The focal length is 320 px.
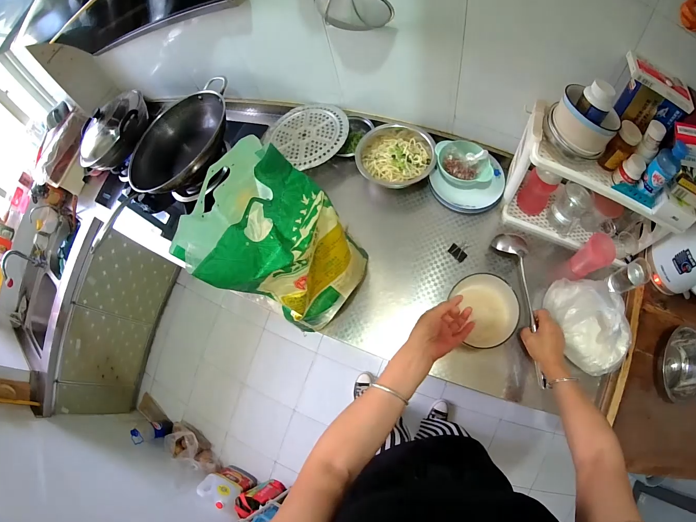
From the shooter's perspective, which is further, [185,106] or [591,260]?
[185,106]

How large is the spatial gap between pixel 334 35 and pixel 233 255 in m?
0.570

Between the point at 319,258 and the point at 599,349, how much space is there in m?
0.567

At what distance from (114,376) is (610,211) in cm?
209.7

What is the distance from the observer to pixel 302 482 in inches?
11.74

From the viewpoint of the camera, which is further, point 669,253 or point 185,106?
point 185,106

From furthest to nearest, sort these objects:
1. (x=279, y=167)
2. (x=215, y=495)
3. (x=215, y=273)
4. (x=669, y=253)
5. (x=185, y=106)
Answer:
(x=215, y=495)
(x=185, y=106)
(x=669, y=253)
(x=279, y=167)
(x=215, y=273)

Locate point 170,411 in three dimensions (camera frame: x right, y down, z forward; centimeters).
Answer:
(-101.5, 80.7, 143.3)

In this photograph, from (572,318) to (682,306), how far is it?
437 millimetres

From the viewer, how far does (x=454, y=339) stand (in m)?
0.500

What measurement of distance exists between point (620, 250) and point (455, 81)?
1.918 feet

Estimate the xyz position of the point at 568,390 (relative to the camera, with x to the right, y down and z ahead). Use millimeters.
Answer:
(347, 207, 388)

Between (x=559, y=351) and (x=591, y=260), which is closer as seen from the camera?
(x=559, y=351)

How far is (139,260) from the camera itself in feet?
4.196

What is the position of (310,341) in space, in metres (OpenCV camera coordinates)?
(-0.181, 0.373, 1.460)

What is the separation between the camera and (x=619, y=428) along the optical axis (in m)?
0.435

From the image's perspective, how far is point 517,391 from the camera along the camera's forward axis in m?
0.637

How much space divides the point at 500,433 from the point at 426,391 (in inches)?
15.82

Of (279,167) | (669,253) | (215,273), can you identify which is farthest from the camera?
(669,253)

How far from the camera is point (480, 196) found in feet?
2.241

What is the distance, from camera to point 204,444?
1289mm

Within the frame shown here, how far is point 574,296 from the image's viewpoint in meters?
0.512

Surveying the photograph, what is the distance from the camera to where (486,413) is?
1.182m
